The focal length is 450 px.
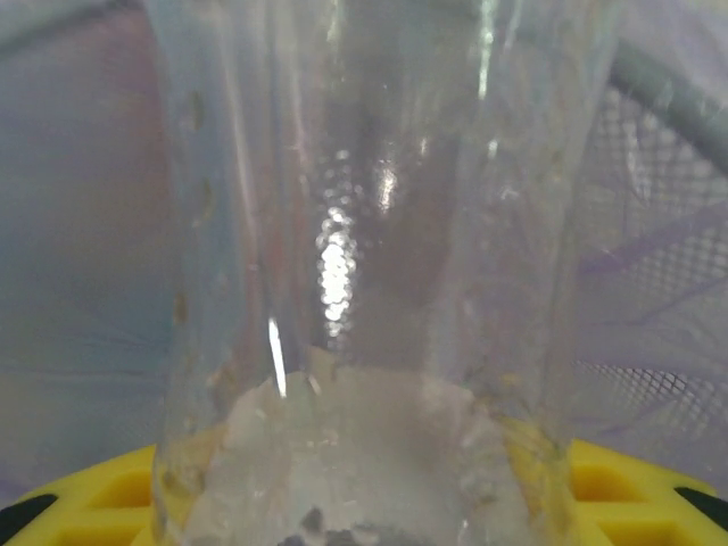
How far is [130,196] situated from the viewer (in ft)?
0.894

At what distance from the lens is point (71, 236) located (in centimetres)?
25.6

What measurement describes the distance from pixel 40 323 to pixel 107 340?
0.055 m

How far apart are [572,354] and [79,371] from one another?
0.356 meters

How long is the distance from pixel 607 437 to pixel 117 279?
35.9 centimetres

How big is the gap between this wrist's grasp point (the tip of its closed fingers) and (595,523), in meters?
0.047

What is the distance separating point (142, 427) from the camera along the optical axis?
35.3 centimetres

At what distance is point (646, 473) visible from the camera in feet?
0.217

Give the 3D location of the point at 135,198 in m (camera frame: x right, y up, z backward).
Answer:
(-0.138, 0.047, -0.276)

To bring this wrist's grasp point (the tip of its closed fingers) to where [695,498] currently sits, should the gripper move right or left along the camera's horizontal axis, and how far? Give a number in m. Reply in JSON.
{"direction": "right", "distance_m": 0.045}

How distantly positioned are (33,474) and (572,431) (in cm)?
39.9

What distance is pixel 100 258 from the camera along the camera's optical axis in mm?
273

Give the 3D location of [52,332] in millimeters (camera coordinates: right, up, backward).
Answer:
(-188, -36, -273)

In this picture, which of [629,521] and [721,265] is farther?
[721,265]

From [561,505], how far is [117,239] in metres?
0.285

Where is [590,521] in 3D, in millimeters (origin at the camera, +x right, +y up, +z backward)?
(30, -31, -56)

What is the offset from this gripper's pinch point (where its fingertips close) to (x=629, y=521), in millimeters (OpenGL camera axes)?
(34, 3, 36)

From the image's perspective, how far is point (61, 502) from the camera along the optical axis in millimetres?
60

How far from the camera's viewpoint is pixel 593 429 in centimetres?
32.3

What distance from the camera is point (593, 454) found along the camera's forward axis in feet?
0.236

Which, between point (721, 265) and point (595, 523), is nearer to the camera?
point (595, 523)

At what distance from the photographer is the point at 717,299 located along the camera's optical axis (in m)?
0.328

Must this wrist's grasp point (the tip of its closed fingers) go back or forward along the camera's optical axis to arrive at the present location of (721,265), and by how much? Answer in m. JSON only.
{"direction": "forward", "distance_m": 0.239}

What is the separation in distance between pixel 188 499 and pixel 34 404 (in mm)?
305
